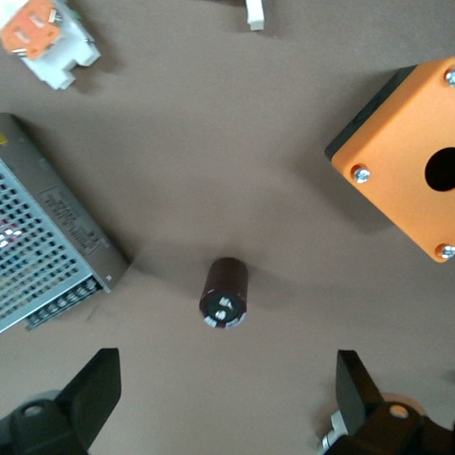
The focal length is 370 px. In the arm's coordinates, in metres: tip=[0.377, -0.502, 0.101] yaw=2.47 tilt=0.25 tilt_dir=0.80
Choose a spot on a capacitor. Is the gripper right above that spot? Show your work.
Capacitor: pixel (226, 286)
Going straight down, the gripper lands at: (236, 297)
Gap right in the picture ≈ -0.007 m
Gap up in the picture ≈ 0.005 m
Picture right, in the arm's axes = (cos(yaw), sin(yaw)) = (cos(2.47), sin(2.47)) = (-0.783, 0.622)
Picture up, in the arm's axes = (-sin(yaw), cos(yaw)) = (-0.622, -0.783)
Move = gap right × picture right + gap up × picture up = -0.007 × (-0.783, 0.622) + 0.005 × (-0.622, -0.783) = (0.002, -0.008) m
Target = tip + move = (0.377, -0.502) + (0.002, -0.008) = (0.379, -0.510) m
Distance to move = √(0.002² + (-0.008)²) = 0.008 m
Lined up (within 0.02 m)? 0.008 < 0.02, so yes
